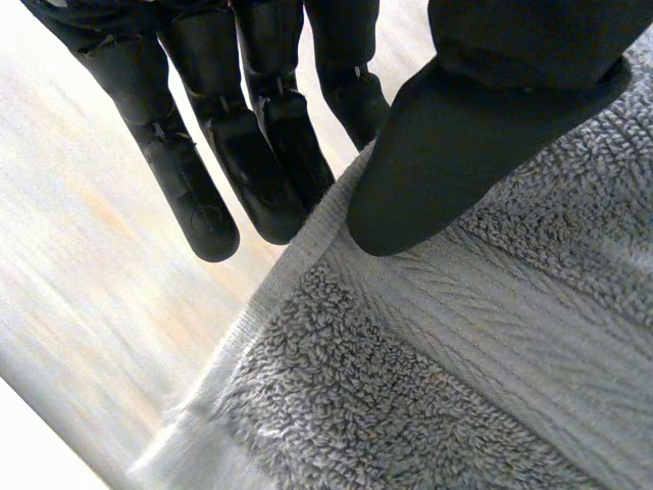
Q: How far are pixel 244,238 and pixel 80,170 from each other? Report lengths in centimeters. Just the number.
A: 24.1
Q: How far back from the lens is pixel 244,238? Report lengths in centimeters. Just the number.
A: 51.3
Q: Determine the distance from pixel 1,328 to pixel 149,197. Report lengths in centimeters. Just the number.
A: 24.0
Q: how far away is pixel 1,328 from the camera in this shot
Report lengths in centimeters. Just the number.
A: 49.1
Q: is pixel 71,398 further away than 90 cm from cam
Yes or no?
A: No
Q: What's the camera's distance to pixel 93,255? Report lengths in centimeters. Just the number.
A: 50.8
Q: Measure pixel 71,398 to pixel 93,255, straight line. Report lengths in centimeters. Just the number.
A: 17.4
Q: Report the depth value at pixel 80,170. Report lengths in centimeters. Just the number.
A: 52.8
